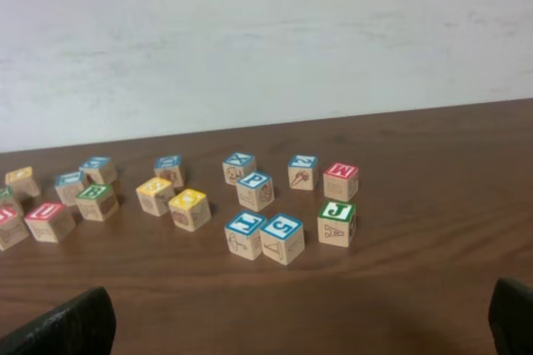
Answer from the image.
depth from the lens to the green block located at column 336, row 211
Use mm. ~351 millimeters
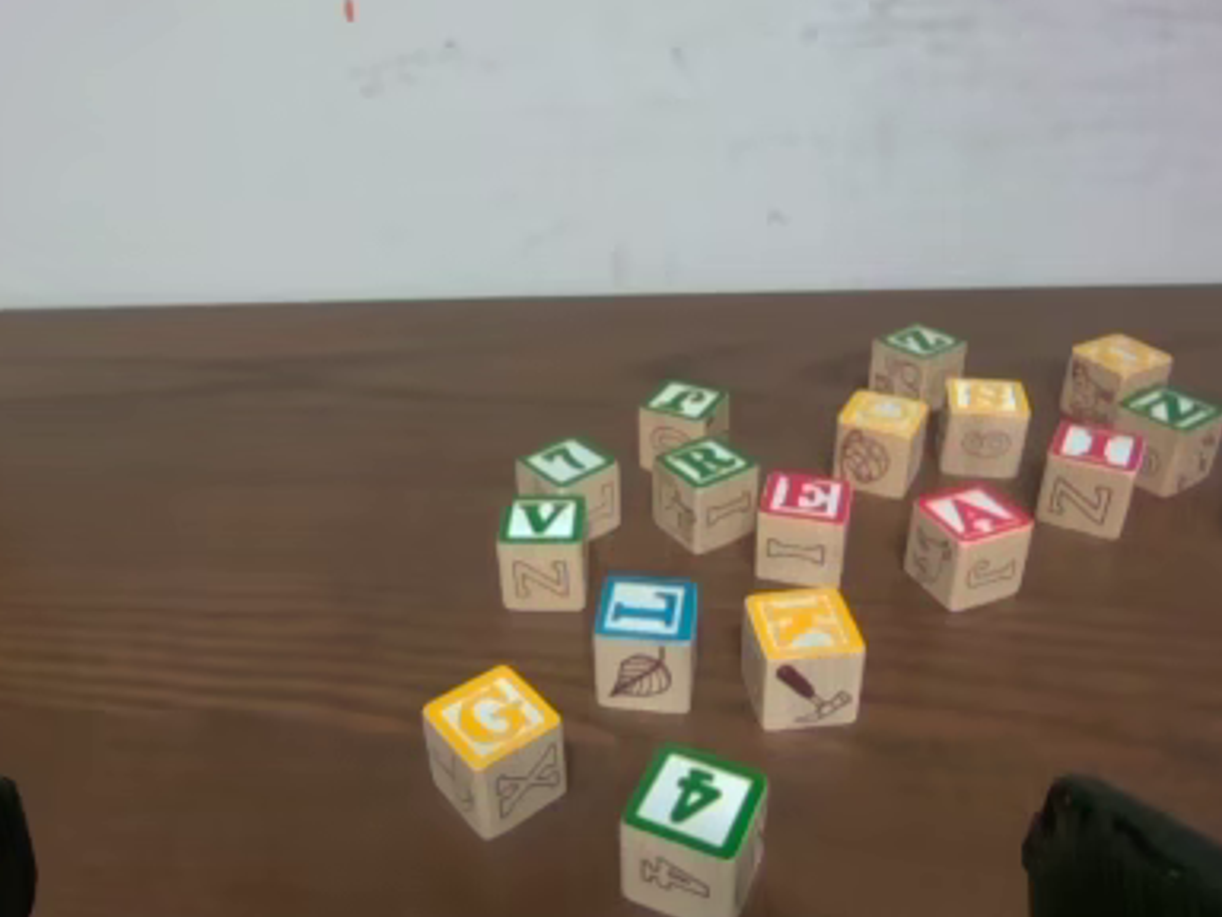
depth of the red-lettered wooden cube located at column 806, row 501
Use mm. ~367 millimeters
